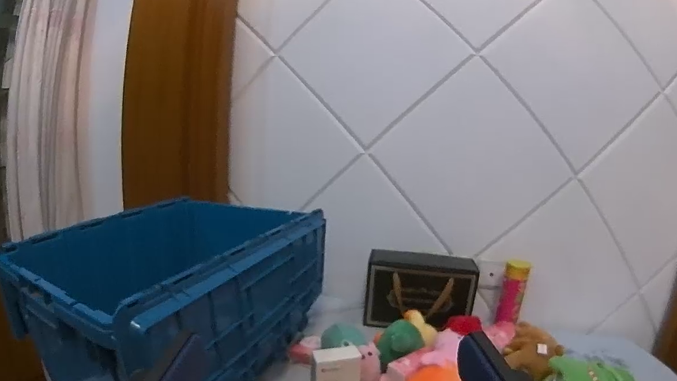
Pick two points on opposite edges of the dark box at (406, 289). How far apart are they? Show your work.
True size ≈ 27.6 cm
Edge pixels: (366, 287), (474, 294)
Size in the image = sqrt((474 - 366)^2 + (294 - 287)^2) = 108 px
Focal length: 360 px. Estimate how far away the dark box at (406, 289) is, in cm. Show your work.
Depth = focal length * true size / size in the image = 360 * 27.6 / 108 = 92.0 cm
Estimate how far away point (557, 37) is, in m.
0.72
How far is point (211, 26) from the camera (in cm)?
92.5
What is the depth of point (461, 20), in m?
0.80
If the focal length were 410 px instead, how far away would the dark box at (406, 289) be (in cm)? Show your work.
Depth = focal length * true size / size in the image = 410 * 27.6 / 108 = 104.8 cm
